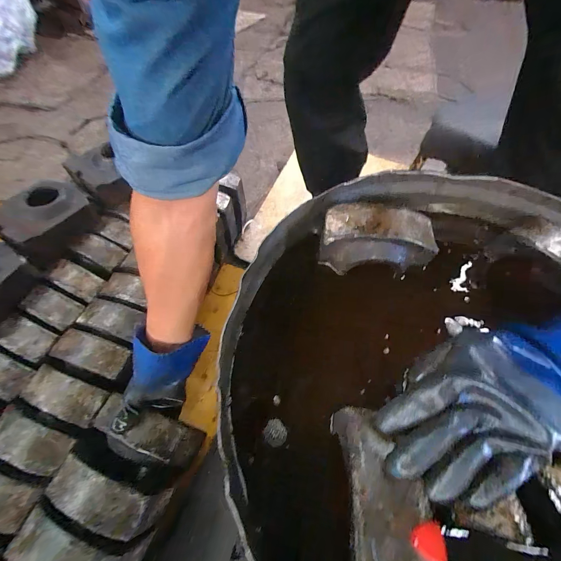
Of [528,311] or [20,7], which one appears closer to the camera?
[528,311]

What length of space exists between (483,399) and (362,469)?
0.393 ft

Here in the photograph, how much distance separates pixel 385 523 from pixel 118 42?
40.4cm

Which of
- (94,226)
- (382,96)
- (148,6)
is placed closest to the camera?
(148,6)

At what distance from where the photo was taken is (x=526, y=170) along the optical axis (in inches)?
21.11

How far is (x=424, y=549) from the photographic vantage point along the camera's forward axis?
0.187 m

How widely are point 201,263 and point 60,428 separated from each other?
0.407m

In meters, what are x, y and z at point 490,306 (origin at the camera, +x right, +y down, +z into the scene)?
(0.330, 0.040, 0.421)

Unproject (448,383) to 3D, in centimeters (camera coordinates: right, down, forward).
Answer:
(14.6, 9.0, 23.4)

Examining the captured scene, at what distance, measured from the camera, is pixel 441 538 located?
18.7 cm

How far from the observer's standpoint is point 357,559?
19.3 centimetres

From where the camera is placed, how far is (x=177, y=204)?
0.954 ft

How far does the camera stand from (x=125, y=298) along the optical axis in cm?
57.8

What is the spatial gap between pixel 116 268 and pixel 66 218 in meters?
0.184

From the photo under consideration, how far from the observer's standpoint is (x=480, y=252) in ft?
1.451

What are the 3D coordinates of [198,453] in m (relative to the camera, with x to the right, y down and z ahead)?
(-0.173, 0.366, 0.569)

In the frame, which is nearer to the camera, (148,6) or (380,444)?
(148,6)

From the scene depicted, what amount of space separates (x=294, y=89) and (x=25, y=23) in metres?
2.282

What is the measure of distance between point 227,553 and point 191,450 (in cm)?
18.2

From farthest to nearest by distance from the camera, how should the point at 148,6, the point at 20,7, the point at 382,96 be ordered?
the point at 20,7
the point at 382,96
the point at 148,6

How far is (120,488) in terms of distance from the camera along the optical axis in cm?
40.6

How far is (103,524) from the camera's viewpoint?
393mm

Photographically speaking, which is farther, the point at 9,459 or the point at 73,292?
the point at 73,292
